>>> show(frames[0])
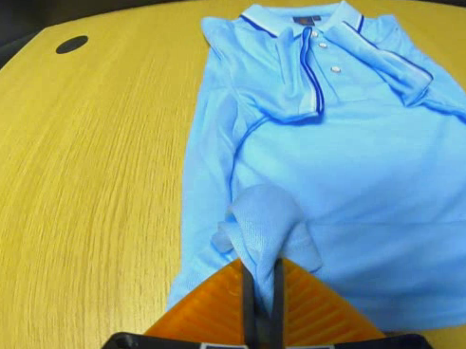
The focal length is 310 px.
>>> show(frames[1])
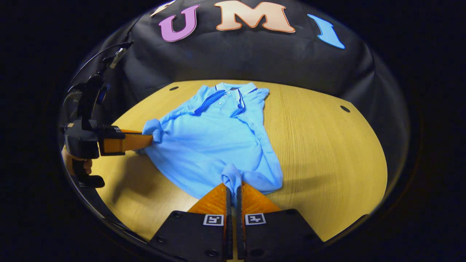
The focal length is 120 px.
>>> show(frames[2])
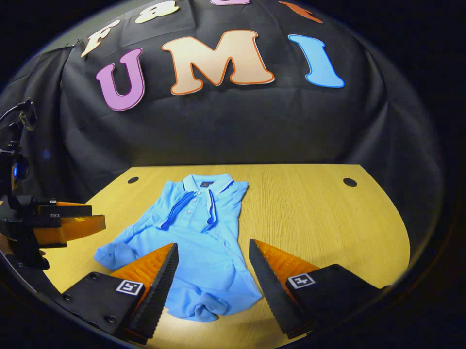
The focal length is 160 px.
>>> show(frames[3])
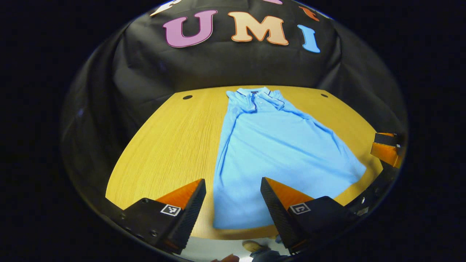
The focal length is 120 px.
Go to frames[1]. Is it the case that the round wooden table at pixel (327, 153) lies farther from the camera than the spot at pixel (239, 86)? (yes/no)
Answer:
no
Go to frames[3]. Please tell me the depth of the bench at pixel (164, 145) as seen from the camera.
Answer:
11.3 inches
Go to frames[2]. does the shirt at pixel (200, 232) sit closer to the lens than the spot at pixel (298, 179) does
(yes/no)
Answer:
yes
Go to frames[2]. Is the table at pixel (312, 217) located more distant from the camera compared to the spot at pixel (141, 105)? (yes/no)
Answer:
no
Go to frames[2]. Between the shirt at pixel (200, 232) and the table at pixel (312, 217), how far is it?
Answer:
10.5 inches
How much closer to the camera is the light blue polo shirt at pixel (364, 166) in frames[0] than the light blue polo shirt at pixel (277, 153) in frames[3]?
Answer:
1.9 inches
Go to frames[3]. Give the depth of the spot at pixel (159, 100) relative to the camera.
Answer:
24.8 inches
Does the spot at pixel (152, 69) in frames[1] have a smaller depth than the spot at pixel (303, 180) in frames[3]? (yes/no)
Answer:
no
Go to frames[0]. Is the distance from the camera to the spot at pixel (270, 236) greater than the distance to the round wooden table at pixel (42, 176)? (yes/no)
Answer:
no
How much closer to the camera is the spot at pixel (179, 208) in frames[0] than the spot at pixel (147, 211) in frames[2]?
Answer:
7.1 inches
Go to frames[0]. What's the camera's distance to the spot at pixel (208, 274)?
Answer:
6.2 inches
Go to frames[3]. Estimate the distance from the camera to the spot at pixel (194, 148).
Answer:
10.8 inches
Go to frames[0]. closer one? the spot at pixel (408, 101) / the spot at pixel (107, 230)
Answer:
the spot at pixel (107, 230)
